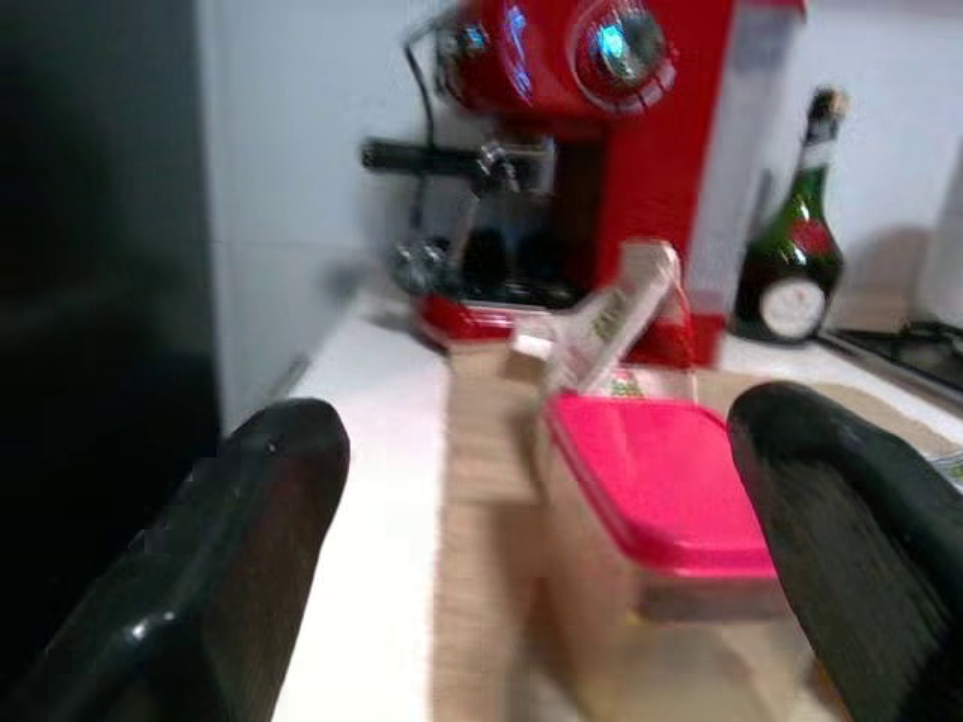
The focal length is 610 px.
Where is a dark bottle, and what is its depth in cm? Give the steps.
Location: (793, 259)
Opposite edges: (775, 342), (834, 89)
Size in the image = sqrt((834 - 775)^2 + (342 - 89)^2) = 260 px
Physical size: about 23.5 cm
Depth = focal length * physical size / size in the image = 610 * 23.5 / 260 = 55.1 cm
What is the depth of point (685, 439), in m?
0.199
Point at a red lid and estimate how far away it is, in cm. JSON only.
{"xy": [650, 462], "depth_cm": 18.2}
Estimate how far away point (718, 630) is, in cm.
15.9
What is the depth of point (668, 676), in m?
0.167
